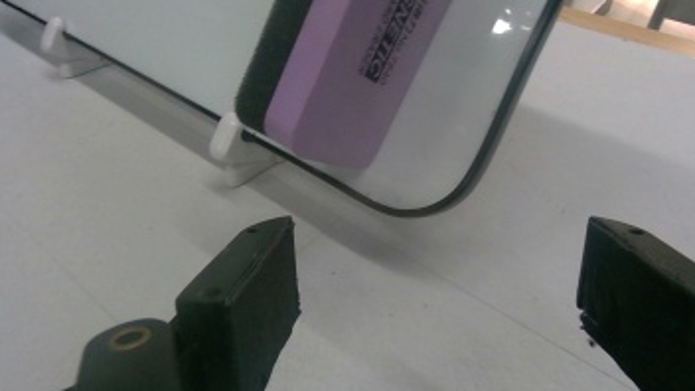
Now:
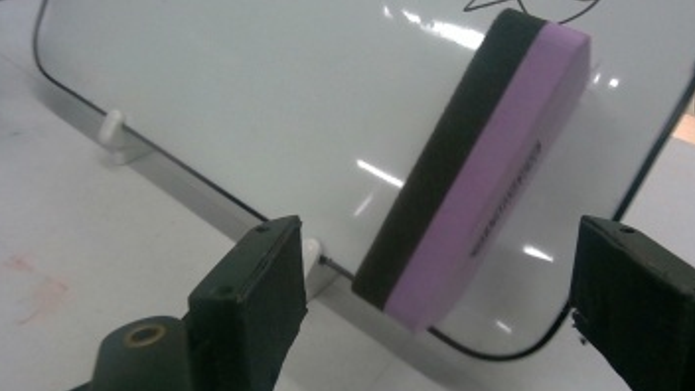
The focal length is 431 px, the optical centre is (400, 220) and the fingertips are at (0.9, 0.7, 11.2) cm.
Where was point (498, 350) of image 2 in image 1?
[416, 204]
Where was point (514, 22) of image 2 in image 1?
out of view
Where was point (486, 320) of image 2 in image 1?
[404, 174]
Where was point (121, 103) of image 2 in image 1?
[62, 11]
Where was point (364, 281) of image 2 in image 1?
[245, 101]
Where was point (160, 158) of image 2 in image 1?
[113, 72]
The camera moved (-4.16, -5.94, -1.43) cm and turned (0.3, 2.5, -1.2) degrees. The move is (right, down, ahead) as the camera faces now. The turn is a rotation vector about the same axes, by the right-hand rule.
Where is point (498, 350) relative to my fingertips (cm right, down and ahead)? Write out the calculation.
Same point in image 1: (416, 204)
Lens distortion: small
Without the rotation = (416, 204) rotated by (-0.3, -2.5, 1.2) degrees = (397, 206)
Shift in y = 206 − 350 = -144 px
Pixels from centre = 206 − 220 = -14 px
Depth = (focal length × move down − pixels from centre × move ahead) / shift = (431 × (-5.94) − (-14) × (-1.43)) / (-144) = (-2560.14 − 20.02) / (-144) = -2580.16 / (-144) = 17.9 cm
Right of the camera = (x − centre x) × depth / focal length = (498 − 400) × 17.9 / 431 = 4.1 cm
Down from the camera = (y − centre y) × depth / focal length = (350 − 220) × 17.9 / 431 = 5.4 cm
Offset = (right, down, depth) − fingertips = (4.1, 5.4, 17.9) − (0.9, 0.7, 11.2) = (3.2, 4.7, 6.7) cm
Would the fingertips close on that exact spot? no
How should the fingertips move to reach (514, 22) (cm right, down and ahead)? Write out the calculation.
Same point in image 1: out of view, so can't triangulate
Depth ≈ 13.3 cm
Right of the camera = (x − centre x) × depth / focal length = (514 − 400) × 13.3 / 431 = 3.5 cm
Down from the camera = (y − centre y) × depth / focal length = (22 − 220) × 13.3 / 431 = -6.1 cm
Offset = (right, down, depth) − fingertips = (3.5, -6.1, 13.3) − (0.9, 0.7, 11.2) = (2.6, -6.8, 2.1) cm
Would the fingertips close on that exact spot? no
